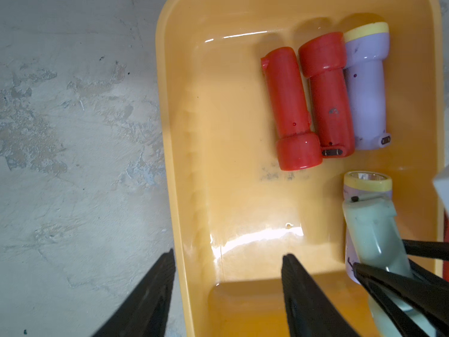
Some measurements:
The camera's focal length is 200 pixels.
how much further does the gripper need to advance to be level with the yellow tray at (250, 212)
Tell me briefly. Something like 13.1 centimeters.
What distance is the lilac flashlight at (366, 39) from the robot's fingertips? Tell me briefly. roughly 23.2 centimeters
What's the horizontal offset of the yellow tray from the tool tip in this view? Tell me briefly. Close to 2.4 centimeters right.
